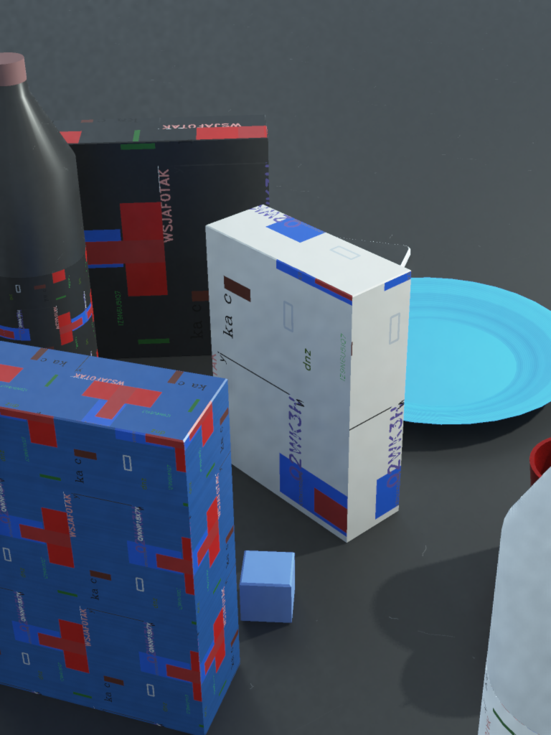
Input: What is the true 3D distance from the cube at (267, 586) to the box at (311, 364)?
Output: About 15.5 centimeters.
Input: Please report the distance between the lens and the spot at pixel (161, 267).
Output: About 102.0 centimeters.
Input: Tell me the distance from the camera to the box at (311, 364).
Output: About 79.1 centimeters.
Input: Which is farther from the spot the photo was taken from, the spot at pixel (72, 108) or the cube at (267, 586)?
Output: The spot at pixel (72, 108).
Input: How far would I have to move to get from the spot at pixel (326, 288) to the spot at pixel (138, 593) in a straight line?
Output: About 23.6 centimeters.
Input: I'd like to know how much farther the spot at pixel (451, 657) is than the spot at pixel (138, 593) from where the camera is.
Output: About 9.9 centimeters.
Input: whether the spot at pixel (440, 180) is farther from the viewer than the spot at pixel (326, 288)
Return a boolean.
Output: True
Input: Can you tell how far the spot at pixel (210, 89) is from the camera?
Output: About 174.7 centimeters.
